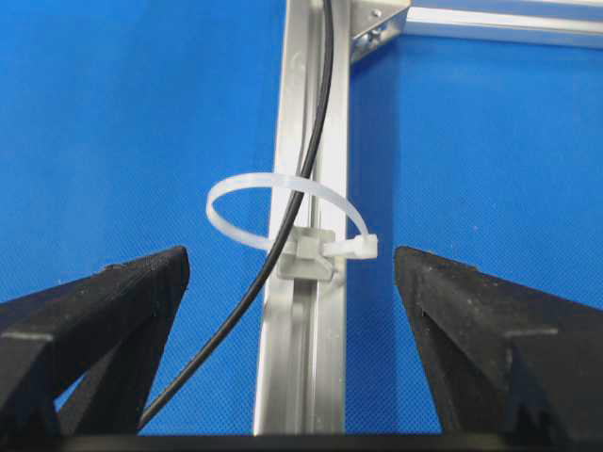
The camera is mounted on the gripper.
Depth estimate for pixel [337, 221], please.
227 mm.
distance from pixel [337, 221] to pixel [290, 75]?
72 mm.
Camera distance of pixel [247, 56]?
303 mm.
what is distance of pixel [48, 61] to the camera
294 mm.
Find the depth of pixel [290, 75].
259 mm.
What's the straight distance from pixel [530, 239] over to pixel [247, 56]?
159 mm.
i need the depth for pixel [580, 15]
302 mm.
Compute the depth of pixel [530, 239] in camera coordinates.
262 mm.
